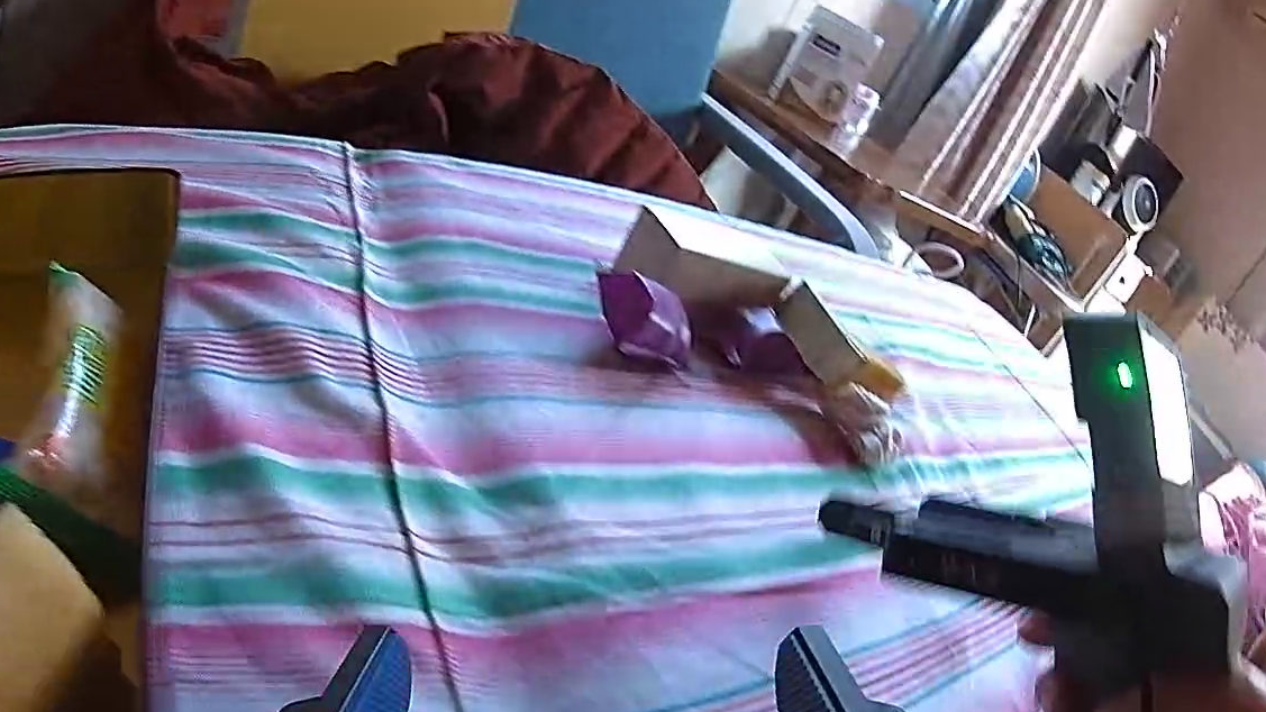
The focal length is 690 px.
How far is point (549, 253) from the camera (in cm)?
41.3
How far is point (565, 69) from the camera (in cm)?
61.4
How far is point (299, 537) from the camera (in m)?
0.204
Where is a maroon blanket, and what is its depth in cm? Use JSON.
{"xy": [491, 98], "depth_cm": 60.5}
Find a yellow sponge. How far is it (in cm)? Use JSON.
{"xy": [10, 630], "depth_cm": 9.6}
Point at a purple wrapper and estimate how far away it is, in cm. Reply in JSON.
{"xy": [647, 321], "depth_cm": 33.2}
